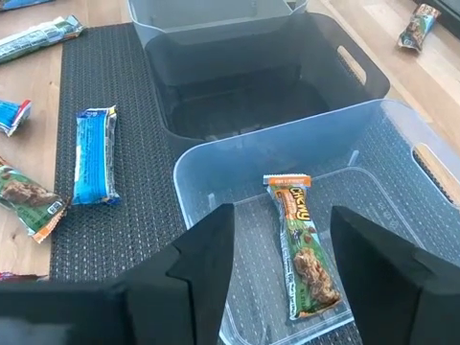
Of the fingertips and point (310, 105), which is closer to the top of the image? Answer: point (310, 105)
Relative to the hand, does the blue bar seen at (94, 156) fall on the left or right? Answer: left
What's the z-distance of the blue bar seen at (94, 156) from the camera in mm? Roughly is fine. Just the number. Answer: 288
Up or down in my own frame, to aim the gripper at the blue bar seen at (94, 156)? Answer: down
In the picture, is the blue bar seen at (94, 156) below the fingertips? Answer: no
